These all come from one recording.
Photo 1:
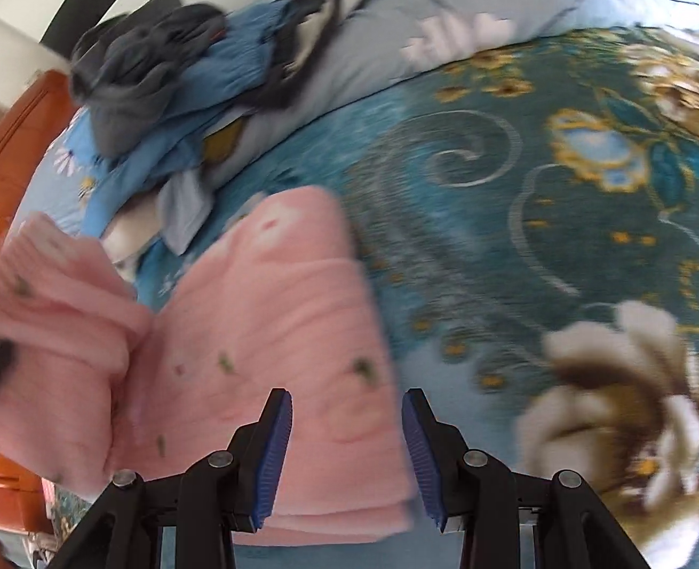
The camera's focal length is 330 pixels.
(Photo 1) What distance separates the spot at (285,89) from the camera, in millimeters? 300 millimetres
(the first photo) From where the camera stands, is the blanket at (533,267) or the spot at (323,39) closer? the blanket at (533,267)
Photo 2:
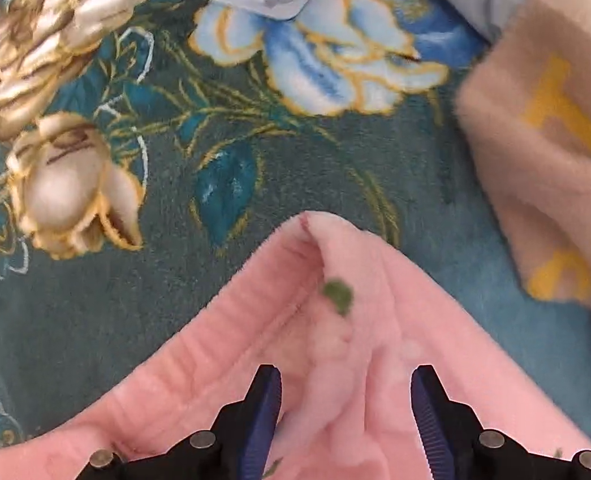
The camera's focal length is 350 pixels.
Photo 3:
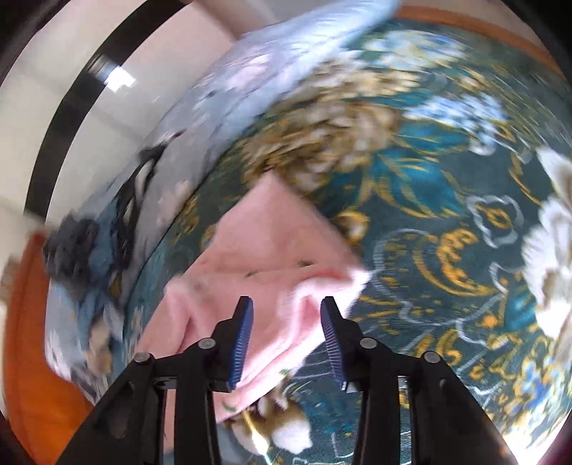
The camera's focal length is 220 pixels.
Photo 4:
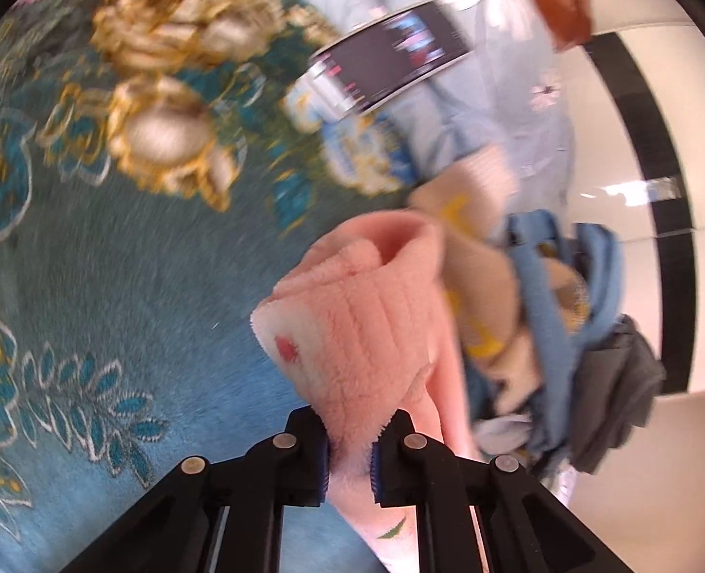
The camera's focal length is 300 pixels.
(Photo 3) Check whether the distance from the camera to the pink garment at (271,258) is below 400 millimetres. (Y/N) Y
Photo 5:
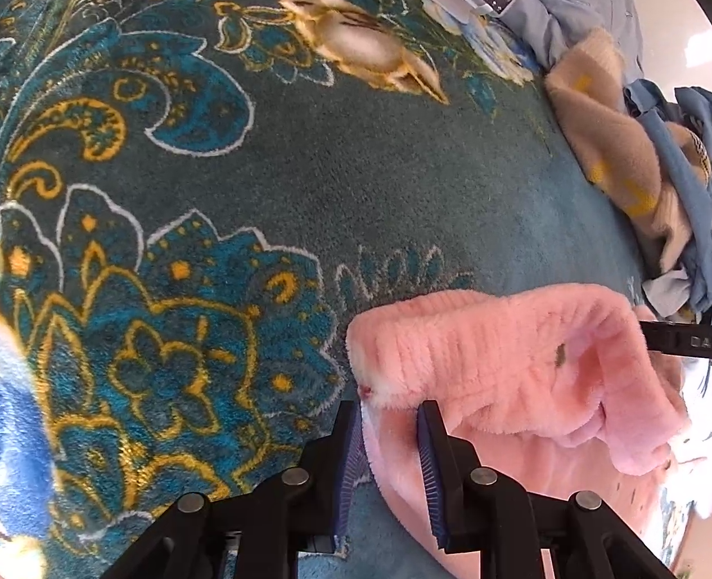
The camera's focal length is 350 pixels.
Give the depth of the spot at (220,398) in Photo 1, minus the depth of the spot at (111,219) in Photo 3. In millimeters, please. -257 millimetres
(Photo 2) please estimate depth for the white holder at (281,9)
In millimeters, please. 232 millimetres
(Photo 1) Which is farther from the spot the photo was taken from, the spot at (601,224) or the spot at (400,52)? the spot at (400,52)
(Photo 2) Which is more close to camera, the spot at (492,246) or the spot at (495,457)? the spot at (495,457)
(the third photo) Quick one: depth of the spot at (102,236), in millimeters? 426 millimetres
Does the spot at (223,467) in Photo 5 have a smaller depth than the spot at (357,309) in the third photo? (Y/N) Y
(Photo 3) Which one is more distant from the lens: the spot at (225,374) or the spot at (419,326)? the spot at (419,326)
